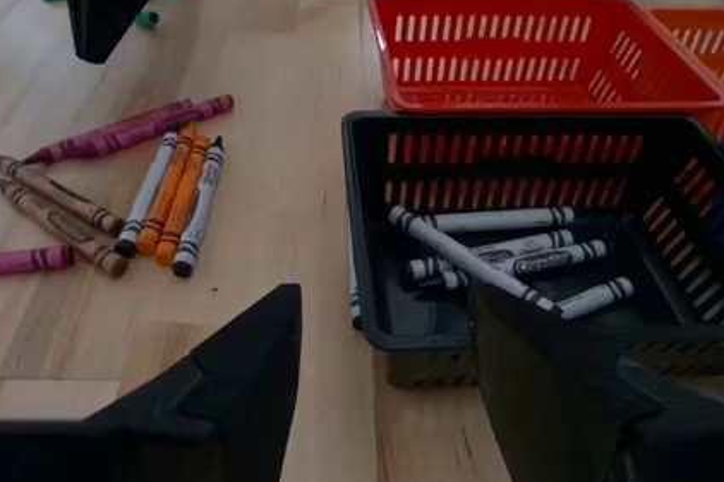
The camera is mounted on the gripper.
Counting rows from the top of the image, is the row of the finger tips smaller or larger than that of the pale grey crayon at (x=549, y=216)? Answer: Larger
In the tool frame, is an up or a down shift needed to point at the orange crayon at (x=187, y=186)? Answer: Down
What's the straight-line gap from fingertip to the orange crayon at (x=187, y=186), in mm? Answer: 182 millimetres
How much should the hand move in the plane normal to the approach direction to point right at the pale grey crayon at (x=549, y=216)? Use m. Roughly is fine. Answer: 0.08 metres to the right; 0.03 metres down
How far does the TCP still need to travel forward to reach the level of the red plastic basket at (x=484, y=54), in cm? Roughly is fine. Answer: 25 centimetres
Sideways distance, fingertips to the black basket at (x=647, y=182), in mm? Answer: 129 millimetres to the right
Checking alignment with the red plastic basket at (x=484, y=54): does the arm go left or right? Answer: Right
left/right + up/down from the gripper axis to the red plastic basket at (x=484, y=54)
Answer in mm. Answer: 72 millimetres to the right; 33 millimetres up
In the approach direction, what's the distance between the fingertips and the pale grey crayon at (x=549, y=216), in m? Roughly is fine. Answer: 0.15 metres
